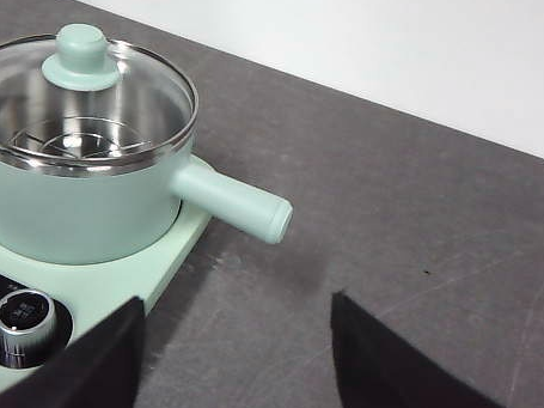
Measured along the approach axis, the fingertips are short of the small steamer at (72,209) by 203 millimeters.
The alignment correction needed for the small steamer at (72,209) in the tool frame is 103 millimeters left and 64 millimeters down.
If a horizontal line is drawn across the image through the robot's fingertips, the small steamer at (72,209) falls above it.
